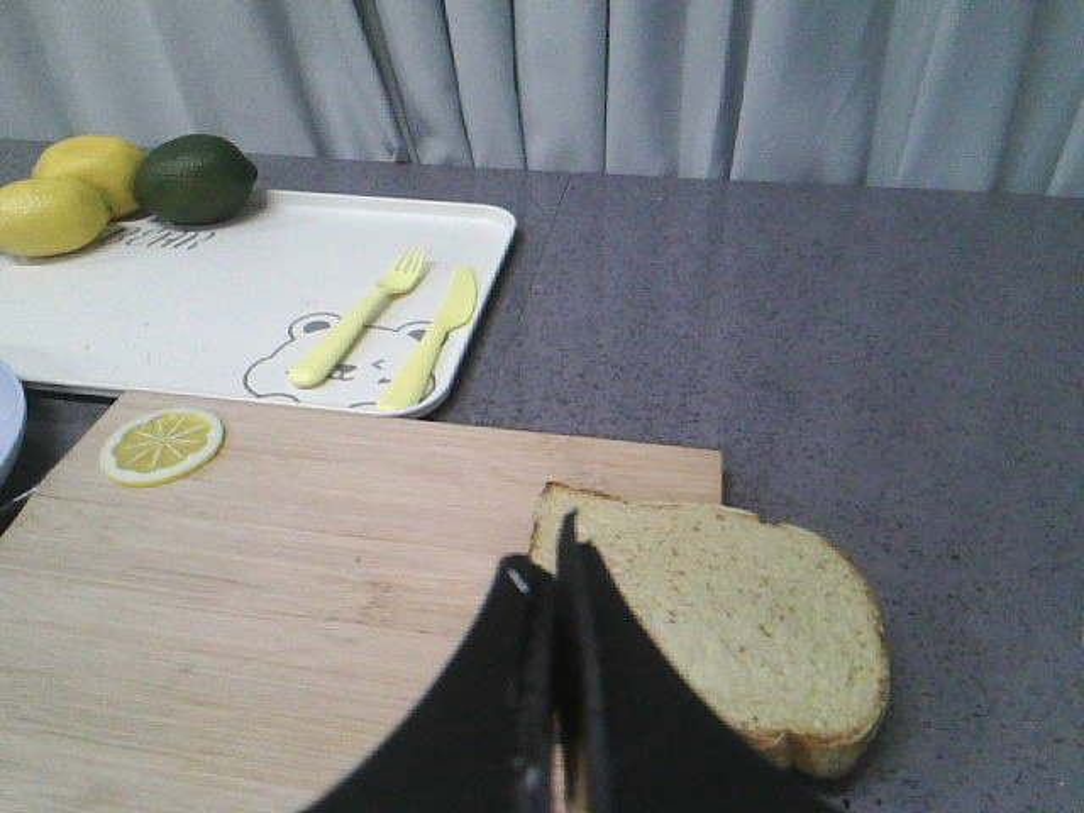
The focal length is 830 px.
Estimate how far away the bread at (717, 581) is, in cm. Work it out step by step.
Real size ≈ 12.9 cm
Endpoints: (624, 502), (879, 719)
Size in pixels = √((879 - 624)² + (719 - 502)²) = 335 px
Depth = focal length × real size / size in pixels = 830 × 12.9 / 335 = 32.0 cm
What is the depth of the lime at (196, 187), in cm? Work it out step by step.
Real size ≈ 6.6 cm
Endpoints: (196, 134), (196, 224)
Size in pixels = 224 - 134 = 90 px
Depth = focal length × real size / size in pixels = 830 × 6.6 / 90 = 60.9 cm
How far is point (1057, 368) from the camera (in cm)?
50.2
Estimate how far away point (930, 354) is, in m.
0.515
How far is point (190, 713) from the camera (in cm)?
31.3
